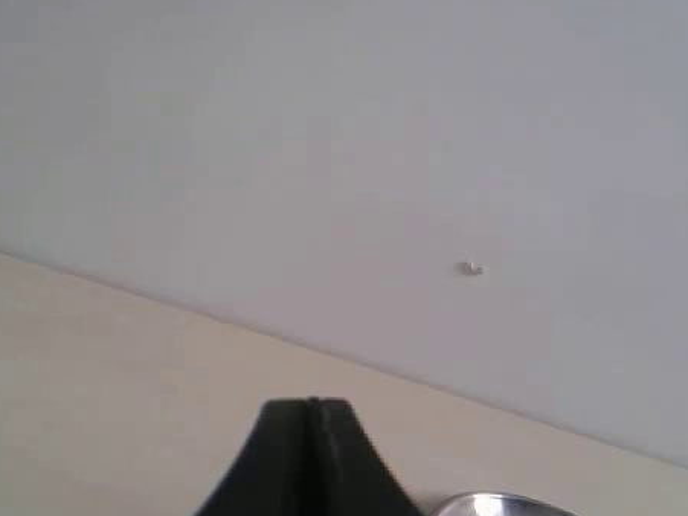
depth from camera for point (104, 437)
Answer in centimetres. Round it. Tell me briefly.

Seen from the camera, point (104, 437) lies at a depth of 50 centimetres.

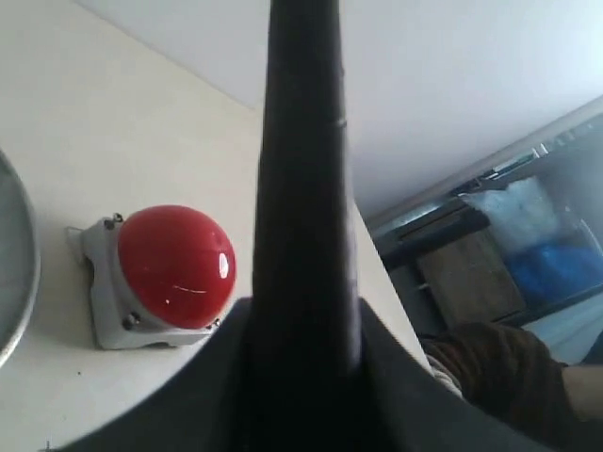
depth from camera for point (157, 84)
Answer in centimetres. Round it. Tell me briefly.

Seen from the camera, point (157, 84) lies at a depth of 52 centimetres.

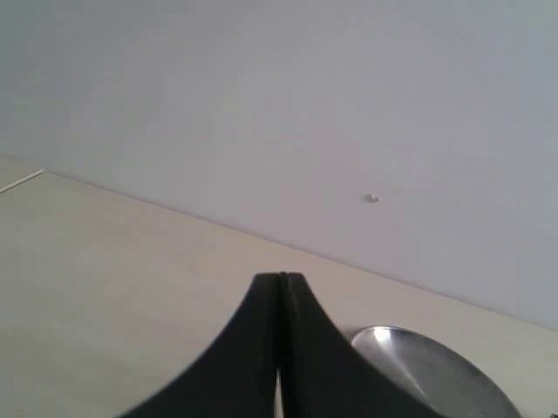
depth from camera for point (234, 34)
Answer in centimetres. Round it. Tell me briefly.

Seen from the camera, point (234, 34) lies at a depth of 62 centimetres.

